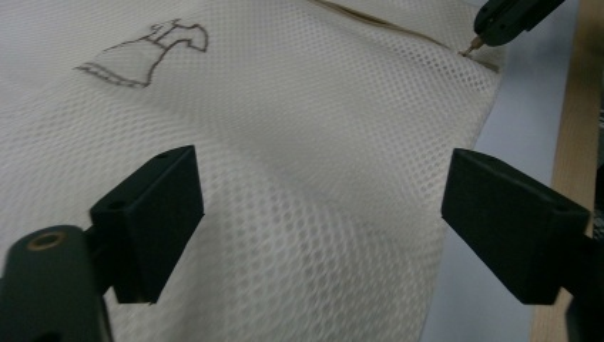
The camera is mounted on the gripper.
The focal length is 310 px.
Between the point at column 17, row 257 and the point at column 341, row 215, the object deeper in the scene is the point at column 341, row 215.
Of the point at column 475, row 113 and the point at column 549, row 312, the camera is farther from the point at column 475, row 113.
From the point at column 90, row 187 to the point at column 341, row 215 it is 10 centimeters.
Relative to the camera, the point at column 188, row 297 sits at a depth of 10 centimeters.
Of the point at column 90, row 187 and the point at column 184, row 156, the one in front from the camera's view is the point at column 184, row 156.
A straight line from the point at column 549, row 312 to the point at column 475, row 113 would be 11 centimeters long.
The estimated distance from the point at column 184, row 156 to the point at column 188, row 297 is 5 centimeters.
